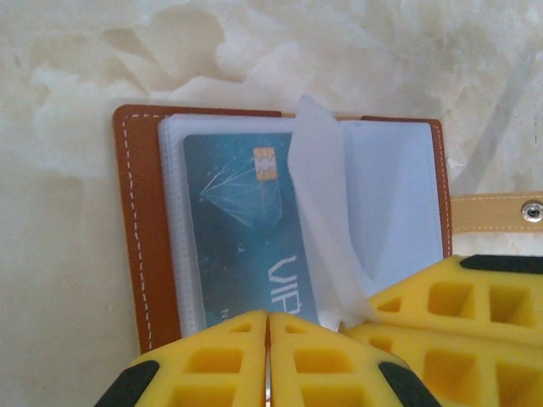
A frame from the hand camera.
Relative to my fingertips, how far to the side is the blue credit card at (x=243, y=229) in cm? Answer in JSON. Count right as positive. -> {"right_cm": -0.8}
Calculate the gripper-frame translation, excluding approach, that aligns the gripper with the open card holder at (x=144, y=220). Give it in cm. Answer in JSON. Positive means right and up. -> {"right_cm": -3.7, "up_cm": 2.4}
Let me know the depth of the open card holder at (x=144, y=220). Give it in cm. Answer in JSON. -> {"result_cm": 9.9}
